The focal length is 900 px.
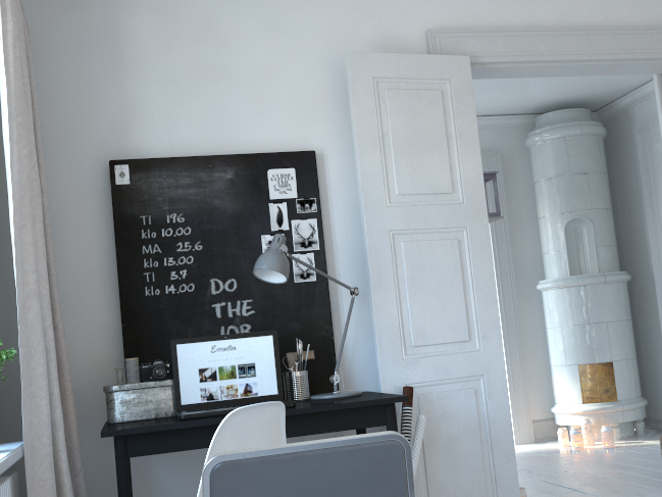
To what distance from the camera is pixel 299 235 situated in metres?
4.24

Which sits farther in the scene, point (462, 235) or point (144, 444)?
point (462, 235)

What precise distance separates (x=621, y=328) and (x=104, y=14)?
4847 millimetres

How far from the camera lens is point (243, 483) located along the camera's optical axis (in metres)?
1.76

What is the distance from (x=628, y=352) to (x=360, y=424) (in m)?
4.38

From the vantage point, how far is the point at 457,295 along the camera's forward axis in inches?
170

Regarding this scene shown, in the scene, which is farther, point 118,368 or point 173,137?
point 173,137

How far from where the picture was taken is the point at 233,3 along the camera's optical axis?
437 cm

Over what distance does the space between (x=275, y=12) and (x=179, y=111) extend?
0.69m

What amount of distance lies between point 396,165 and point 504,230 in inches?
144

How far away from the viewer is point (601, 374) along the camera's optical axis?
23.5 feet

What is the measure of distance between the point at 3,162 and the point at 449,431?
7.74 feet

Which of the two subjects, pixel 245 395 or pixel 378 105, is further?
pixel 378 105

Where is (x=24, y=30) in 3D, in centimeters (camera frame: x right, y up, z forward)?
(-129, 92, 386)

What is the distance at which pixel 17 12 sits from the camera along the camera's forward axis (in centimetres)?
359

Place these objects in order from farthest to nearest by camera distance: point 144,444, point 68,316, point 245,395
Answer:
1. point 68,316
2. point 245,395
3. point 144,444

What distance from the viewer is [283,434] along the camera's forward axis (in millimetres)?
3007

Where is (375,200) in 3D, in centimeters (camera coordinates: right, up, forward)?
(21, 22, 422)

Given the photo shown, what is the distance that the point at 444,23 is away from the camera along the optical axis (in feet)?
15.1

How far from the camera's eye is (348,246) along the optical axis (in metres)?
4.34

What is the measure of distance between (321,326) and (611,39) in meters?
2.18

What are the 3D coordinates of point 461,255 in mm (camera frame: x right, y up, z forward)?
(632, -35, 4356)

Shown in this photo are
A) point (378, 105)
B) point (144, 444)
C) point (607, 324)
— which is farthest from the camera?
point (607, 324)
